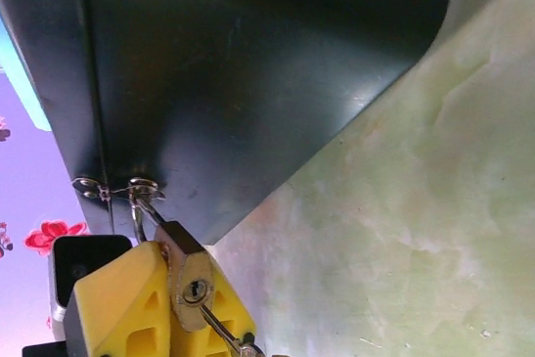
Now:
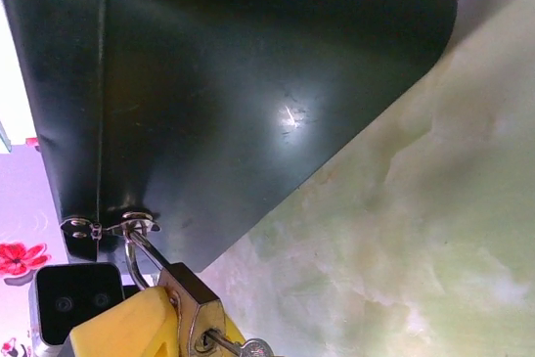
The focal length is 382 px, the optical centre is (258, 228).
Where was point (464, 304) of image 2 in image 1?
[522, 241]
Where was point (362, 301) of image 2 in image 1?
[408, 252]
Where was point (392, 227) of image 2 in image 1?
[443, 170]
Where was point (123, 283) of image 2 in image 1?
hidden
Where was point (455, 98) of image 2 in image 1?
[519, 21]
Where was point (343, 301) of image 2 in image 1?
[388, 254]
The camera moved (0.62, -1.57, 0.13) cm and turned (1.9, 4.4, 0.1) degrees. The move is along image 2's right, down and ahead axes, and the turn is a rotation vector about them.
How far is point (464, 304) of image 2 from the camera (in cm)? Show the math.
In image 1: (522, 241)
Lens distortion: small
With the camera's turn undone = (522, 241) rotated by (-1.9, -4.4, -0.1) degrees = (481, 252)
Parallax in y = 252 - 304 = -52 px
Pixels from centre = 252 - 228 = 24 px
Depth = (focal length × move down - pixels from centre × move ahead) / parallax = (382 × (-1.57) - 24 × 0.13) / (-52) = (-599.74 - 3.12) / (-52) = -602.86 / (-52) = 11.6 cm
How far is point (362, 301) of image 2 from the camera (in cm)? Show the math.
In image 1: (408, 252)
Lens distortion: small
With the camera's turn undone = (408, 252) rotated by (-1.9, -4.4, -0.1) degrees = (375, 264)
Parallax in y = 264 - 301 = -37 px
Pixels from centre = 264 - 228 = 36 px
Depth = (focal length × move down - pixels from centre × move ahead) / parallax = (382 × (-1.57) - 36 × 0.13) / (-37) = (-599.74 - 4.68) / (-37) = -604.42 / (-37) = 16.3 cm
